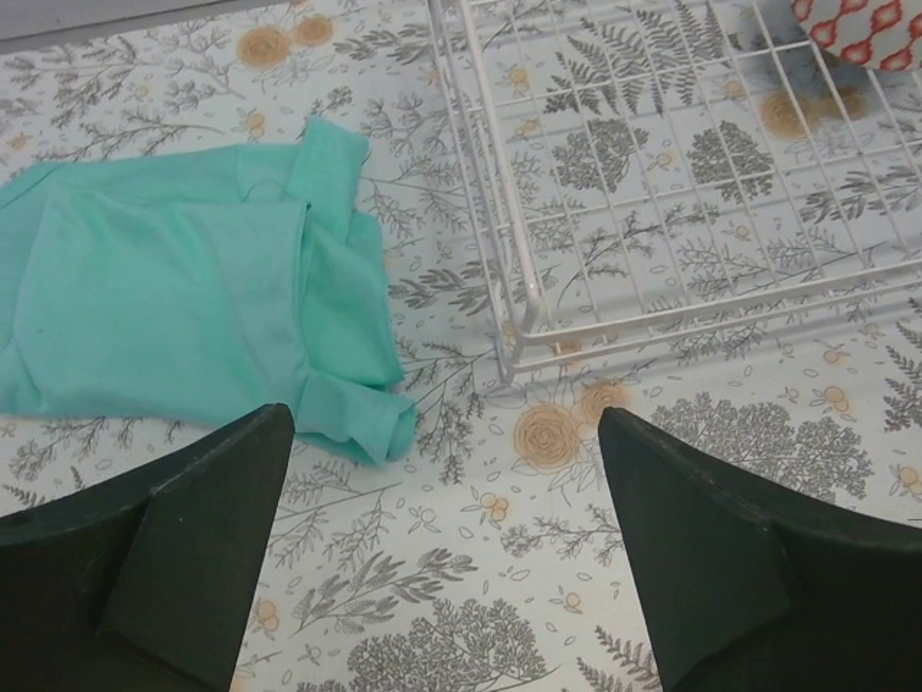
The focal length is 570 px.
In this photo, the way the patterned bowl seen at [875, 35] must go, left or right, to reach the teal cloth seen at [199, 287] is left.
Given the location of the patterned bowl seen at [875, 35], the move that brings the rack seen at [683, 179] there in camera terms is 9.6 centimetres to the right, 7.2 centimetres up and 4.9 centimetres back.
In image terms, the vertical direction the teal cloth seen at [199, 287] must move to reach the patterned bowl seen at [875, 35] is up.
